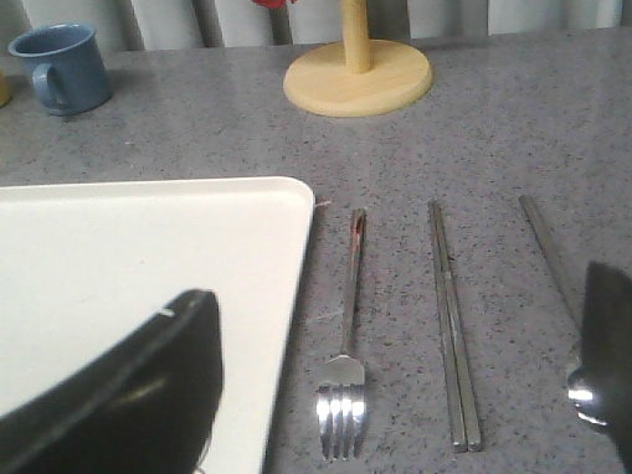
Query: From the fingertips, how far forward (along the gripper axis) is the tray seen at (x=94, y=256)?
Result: About 27.0 centimetres along the axis.
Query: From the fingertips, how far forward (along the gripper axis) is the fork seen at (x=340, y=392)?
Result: About 16.2 centimetres along the axis.
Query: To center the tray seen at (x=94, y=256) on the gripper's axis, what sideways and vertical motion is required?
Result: The in-plane displacement from the gripper axis to the tray seen at (x=94, y=256) amounts to 20.8 centimetres to the left and 13.6 centimetres down.
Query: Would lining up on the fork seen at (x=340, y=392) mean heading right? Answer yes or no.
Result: no
